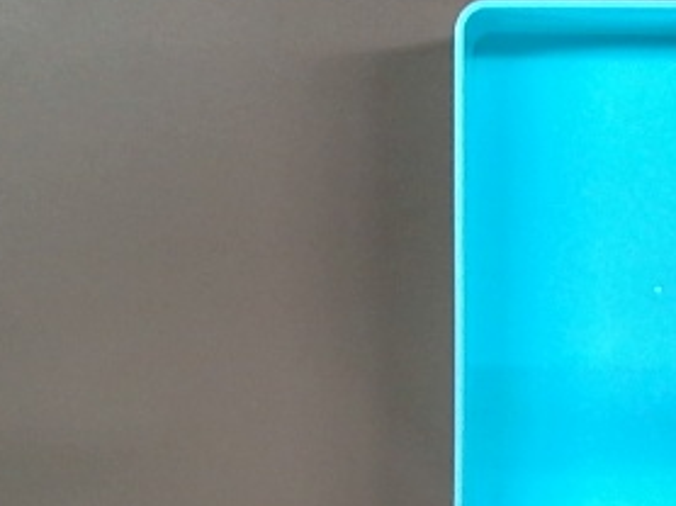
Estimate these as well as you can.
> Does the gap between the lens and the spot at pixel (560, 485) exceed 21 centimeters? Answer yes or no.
yes
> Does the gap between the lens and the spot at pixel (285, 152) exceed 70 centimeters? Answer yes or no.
no
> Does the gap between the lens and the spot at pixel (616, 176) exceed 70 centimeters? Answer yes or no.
no
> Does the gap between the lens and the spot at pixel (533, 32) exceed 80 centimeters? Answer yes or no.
no
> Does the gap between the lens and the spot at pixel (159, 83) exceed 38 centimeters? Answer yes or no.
yes
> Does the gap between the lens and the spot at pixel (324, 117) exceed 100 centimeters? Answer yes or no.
no
